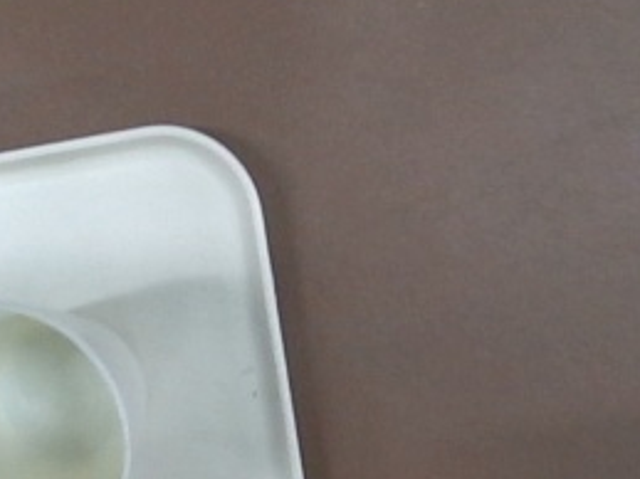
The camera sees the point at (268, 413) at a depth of 326 mm.
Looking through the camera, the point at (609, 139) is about 329 mm away.
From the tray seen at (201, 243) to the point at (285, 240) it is 29 mm.
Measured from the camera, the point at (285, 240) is 329 mm away.
